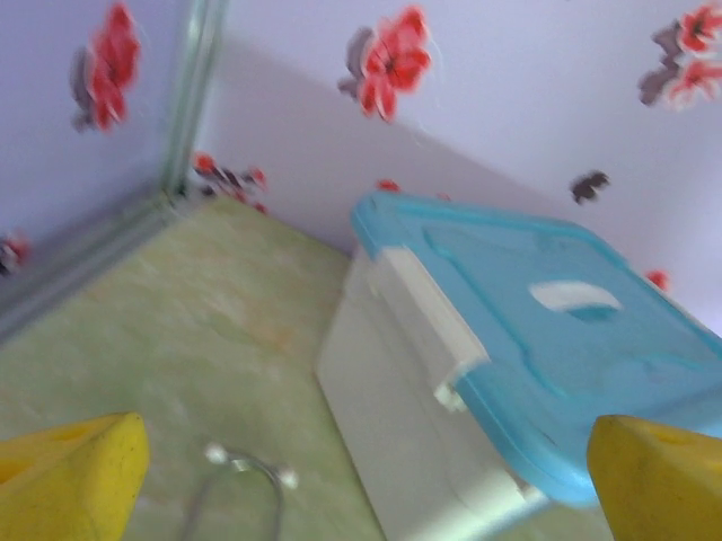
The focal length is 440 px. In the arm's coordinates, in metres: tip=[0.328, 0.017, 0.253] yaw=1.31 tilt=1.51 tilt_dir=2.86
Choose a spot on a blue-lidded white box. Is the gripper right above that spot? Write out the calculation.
Blue-lidded white box: at (542, 339)
Where the gripper would land: below the image
Offset right in the image ≈ 0.141 m
Offset up in the image ≈ 0.144 m
Image right, in the arm's axes = (cos(yaw), sin(yaw)) = (cos(1.31), sin(1.31)) = (0.258, 0.966)
Image up, in the arm's axes = (-sin(yaw), cos(yaw)) = (-0.966, 0.258)
Move = offset right · image right + offset up · image up = 0.141 · (0.258, 0.966) + 0.144 · (-0.966, 0.258) = (-0.103, 0.173) m
New position = tip + move = (0.328, 0.017) + (-0.103, 0.173) = (0.225, 0.190) m
Distance to move = √((-0.103)² + 0.173²) = 0.201 m
Lined up (within 0.02 m)? 0.201 ≥ 0.02, so no
